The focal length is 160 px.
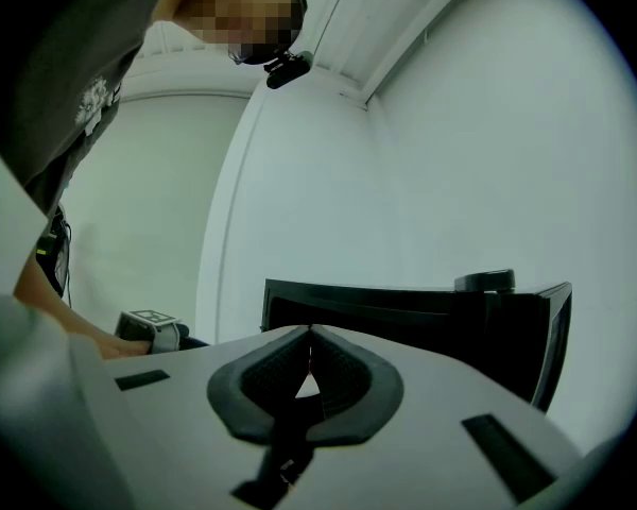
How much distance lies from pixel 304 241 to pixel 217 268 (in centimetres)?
42.6

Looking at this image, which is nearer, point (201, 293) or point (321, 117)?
point (201, 293)

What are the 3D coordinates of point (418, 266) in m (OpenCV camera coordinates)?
(0.552, 0.064, 0.808)

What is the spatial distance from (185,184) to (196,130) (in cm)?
52.7

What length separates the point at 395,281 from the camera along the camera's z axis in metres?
0.903

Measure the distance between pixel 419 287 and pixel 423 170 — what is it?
2.199 feet

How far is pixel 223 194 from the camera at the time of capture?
0.695 metres

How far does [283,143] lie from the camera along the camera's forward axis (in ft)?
2.801

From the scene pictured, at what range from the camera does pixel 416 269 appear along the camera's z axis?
0.816 m

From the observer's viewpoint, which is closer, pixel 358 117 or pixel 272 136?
pixel 272 136

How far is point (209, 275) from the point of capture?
24.54 inches

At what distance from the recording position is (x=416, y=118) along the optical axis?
770 mm

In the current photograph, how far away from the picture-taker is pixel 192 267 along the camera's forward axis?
31.87 inches

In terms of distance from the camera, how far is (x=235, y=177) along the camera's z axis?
2.384 feet

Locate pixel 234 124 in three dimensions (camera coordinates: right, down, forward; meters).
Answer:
(-0.684, -1.058, 0.993)

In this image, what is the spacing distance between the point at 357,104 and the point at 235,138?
1217 millimetres

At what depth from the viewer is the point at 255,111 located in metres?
0.826

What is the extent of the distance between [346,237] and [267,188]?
502mm

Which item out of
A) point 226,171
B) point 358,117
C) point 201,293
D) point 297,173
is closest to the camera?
point 201,293

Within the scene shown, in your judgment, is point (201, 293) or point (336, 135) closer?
point (201, 293)

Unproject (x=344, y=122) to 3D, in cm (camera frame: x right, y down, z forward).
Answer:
(21.5, -106.0, 106.2)

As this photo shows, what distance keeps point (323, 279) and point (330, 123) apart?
44.82 inches

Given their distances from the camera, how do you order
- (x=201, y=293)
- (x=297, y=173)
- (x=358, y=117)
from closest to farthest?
(x=201, y=293), (x=297, y=173), (x=358, y=117)
